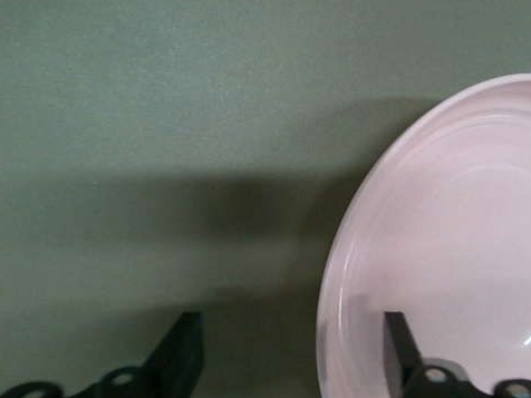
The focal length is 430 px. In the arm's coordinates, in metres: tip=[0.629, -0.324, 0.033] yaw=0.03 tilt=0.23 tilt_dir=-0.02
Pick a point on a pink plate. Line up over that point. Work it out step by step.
Pink plate: pixel (508, 224)
Going straight down, the gripper lands at: (278, 293)
Gap right in the image ≈ 0.116 m
Gap up in the image ≈ 0.026 m
Image right, in the arm's axes = (cos(yaw), sin(yaw)) = (cos(0.03), sin(0.03)) = (1.000, 0.030)
Image up, in the arm's axes = (-sin(yaw), cos(yaw)) = (-0.030, 1.000)
Move = gap right × image right + gap up × image up = 0.116 × (1.000, 0.030) + 0.026 × (-0.030, 1.000) = (0.115, 0.029) m
New position = tip + move = (0.629, -0.324) + (0.115, 0.029) = (0.744, -0.295) m
Distance to move = √(0.115² + 0.029²) = 0.119 m
Lined up already (within 0.02 m)? 0.119 ≥ 0.02, so no
